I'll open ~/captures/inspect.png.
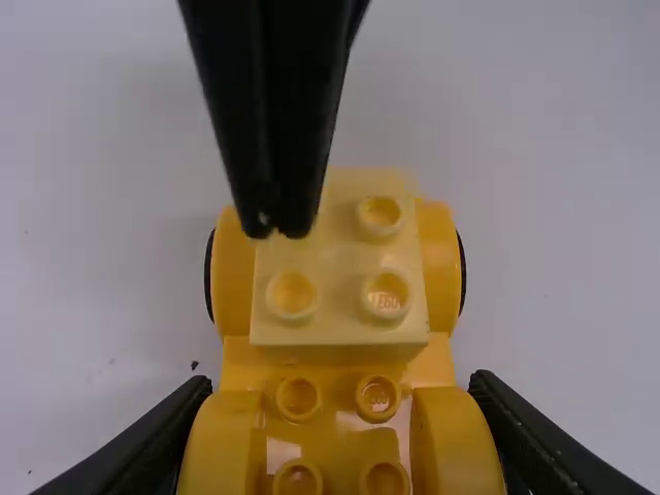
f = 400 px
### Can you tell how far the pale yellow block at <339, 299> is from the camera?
7.3 centimetres

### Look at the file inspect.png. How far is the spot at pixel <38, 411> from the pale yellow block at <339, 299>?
8.6 centimetres

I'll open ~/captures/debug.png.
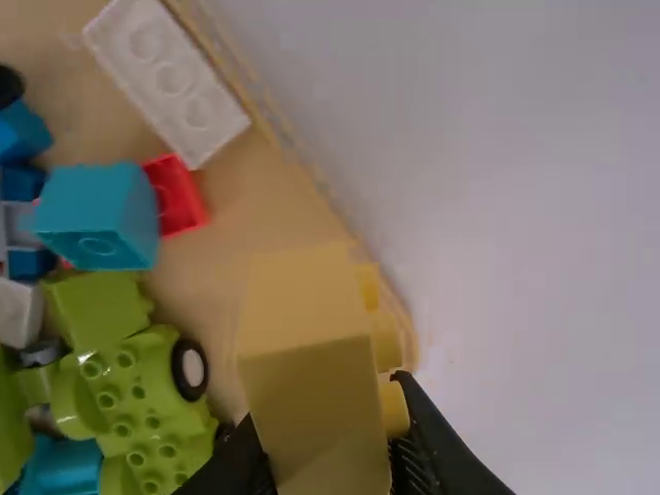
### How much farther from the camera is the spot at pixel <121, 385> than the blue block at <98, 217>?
3.6 centimetres

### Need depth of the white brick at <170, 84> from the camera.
15.5 centimetres

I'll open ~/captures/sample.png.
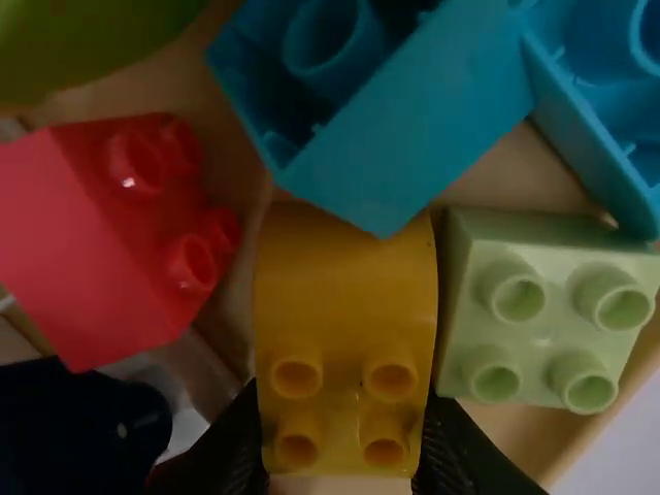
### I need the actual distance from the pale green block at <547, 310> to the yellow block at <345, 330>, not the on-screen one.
3.3 centimetres

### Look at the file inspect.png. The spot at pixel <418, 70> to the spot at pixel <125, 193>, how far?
12.4 centimetres

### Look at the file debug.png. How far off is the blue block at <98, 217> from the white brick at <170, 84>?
5.8 centimetres

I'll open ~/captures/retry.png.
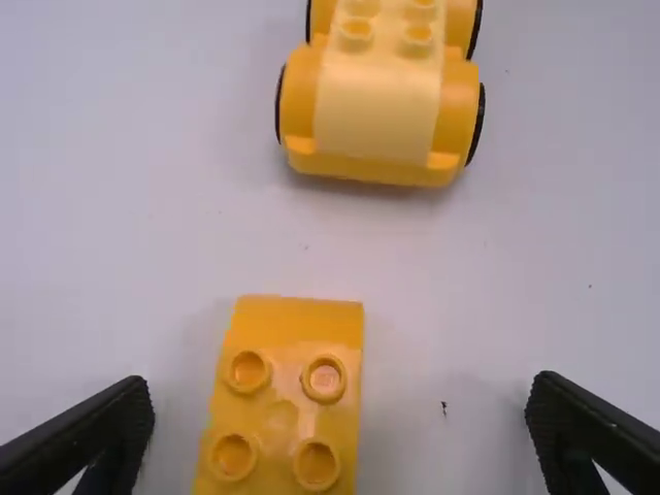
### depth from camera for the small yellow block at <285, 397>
8.1 centimetres

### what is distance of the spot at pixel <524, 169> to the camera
13.7 centimetres

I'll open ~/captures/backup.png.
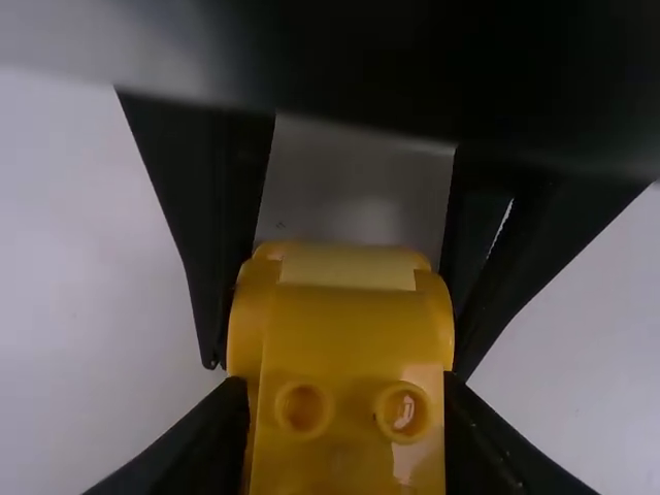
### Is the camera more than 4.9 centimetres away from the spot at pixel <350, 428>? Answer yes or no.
Yes

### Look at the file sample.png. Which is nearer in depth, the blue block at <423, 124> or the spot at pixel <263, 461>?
The blue block at <423, 124>

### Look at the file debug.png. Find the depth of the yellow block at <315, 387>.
5.5 centimetres

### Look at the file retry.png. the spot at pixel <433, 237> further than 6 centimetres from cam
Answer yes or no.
Yes

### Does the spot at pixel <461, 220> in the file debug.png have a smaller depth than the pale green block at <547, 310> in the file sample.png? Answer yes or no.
No

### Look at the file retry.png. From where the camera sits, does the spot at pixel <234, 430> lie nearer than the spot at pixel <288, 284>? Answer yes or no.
Yes

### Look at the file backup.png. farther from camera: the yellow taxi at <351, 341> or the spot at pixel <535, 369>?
The spot at pixel <535, 369>

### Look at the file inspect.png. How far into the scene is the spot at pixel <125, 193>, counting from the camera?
13.3 centimetres

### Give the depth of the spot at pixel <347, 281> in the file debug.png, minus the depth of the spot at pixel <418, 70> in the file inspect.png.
-10.4 centimetres

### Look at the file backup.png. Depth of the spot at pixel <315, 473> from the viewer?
7.2 centimetres

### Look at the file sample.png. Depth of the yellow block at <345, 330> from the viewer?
6.4 centimetres

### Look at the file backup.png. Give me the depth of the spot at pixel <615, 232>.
14.4 centimetres

